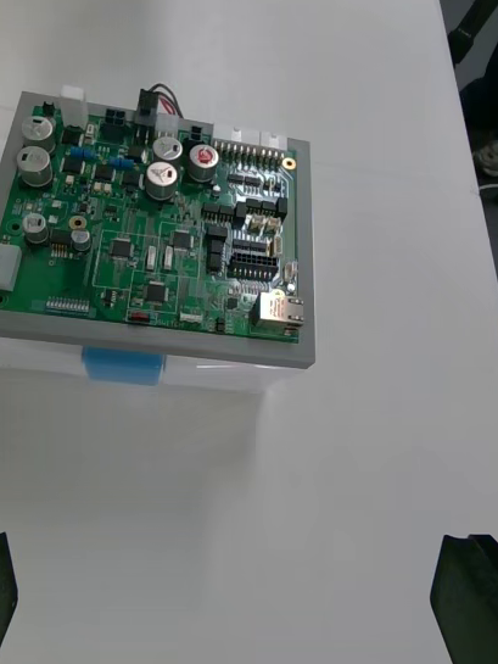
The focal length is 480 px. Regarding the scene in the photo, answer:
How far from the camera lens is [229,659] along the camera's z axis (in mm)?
330

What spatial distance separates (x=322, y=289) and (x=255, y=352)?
0.207 metres

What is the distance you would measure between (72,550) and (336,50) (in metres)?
0.618

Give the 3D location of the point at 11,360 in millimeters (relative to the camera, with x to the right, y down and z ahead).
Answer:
(-172, 20, 339)

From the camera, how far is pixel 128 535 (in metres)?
0.344

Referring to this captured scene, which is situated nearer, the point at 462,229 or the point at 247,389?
the point at 247,389

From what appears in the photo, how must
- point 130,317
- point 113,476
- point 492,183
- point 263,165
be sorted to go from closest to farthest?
1. point 130,317
2. point 263,165
3. point 113,476
4. point 492,183

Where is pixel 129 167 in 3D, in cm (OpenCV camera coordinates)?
(-7.2, -10.0, 28.4)

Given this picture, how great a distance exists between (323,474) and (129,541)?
0.157 m

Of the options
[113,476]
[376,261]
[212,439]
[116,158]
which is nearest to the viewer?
[116,158]

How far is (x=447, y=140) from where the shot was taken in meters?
0.572

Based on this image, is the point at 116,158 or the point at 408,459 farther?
the point at 408,459

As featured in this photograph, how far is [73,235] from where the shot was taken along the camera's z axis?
252mm

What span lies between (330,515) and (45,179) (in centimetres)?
31.3

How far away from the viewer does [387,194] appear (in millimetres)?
518

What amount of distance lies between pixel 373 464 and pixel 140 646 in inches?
8.55

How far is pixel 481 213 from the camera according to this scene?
0.538 metres

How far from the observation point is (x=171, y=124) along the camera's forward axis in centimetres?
29.6

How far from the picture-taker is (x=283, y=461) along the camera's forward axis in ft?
1.272

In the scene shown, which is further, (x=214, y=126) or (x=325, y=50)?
(x=325, y=50)

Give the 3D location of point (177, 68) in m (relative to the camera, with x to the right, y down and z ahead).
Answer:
(-0.081, -0.296, 0.522)

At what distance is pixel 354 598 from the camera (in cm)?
36.0

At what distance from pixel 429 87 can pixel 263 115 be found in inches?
9.44
